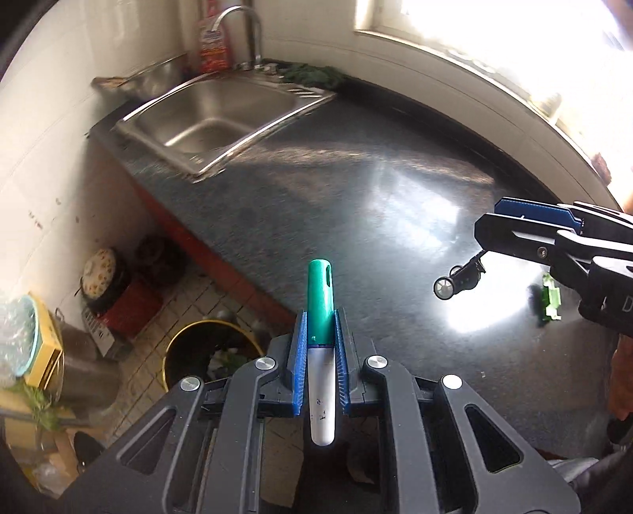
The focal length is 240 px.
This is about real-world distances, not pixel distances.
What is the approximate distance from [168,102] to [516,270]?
930 millimetres

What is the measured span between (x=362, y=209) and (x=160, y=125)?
0.671 meters

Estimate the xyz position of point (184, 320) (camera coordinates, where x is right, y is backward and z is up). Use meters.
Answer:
(-0.599, -0.953, -0.288)

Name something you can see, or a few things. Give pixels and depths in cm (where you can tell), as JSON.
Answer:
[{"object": "steel sink", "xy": [206, 115], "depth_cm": 64.2}, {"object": "yellow-rimmed black trash bin", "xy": [185, 356], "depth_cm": 49.7}, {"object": "pot", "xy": [99, 272]}, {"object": "bowl", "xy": [35, 344]}, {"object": "red box", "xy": [126, 308], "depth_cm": 75.4}, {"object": "red bottle", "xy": [213, 43]}]

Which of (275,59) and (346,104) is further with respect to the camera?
(275,59)

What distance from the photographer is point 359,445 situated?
733 millimetres

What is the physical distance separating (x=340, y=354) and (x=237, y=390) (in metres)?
0.041

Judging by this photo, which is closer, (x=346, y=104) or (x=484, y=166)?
(x=484, y=166)

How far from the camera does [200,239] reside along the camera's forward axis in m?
0.275

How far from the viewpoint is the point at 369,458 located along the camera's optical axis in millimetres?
703

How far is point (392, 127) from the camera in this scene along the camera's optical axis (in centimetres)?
43.2

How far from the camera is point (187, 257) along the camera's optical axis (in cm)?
108.0

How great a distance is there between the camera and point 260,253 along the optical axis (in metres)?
0.270

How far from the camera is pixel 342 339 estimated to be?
0.097 metres

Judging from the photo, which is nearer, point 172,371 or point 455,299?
point 455,299

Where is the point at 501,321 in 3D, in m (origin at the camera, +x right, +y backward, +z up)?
(0.242, -0.245, -0.085)

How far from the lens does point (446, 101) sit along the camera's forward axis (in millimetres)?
405
